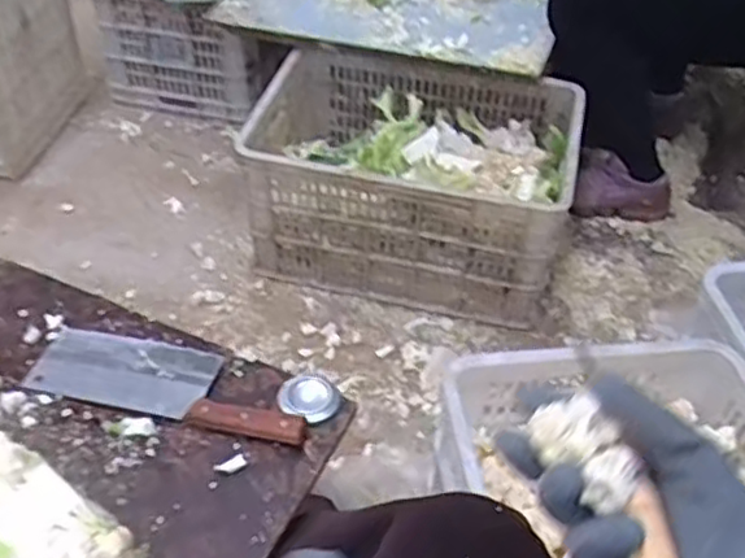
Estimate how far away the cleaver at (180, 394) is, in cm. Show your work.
Edge pixels: (31, 367), (306, 429)
Real size ≈ 30.2 cm
Size in pixels = sqrt((306 - 31)^2 + (429 - 367)^2) = 282 px
Focal length ≈ 800 px
Depth = focal length * real size / size in pixels = 800 * 30.2 / 282 = 85.7 cm
